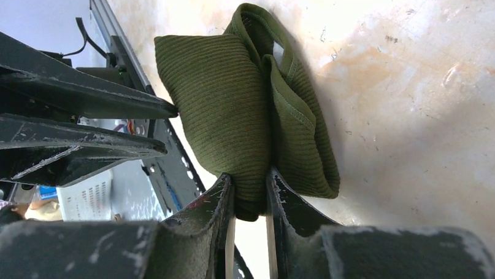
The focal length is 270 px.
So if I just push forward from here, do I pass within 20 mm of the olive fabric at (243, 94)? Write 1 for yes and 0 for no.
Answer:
0
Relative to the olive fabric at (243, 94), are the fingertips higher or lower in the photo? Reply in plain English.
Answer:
The fingertips are lower in the photo.
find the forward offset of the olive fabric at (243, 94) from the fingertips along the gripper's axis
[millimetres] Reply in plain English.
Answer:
Approximately 19 mm.
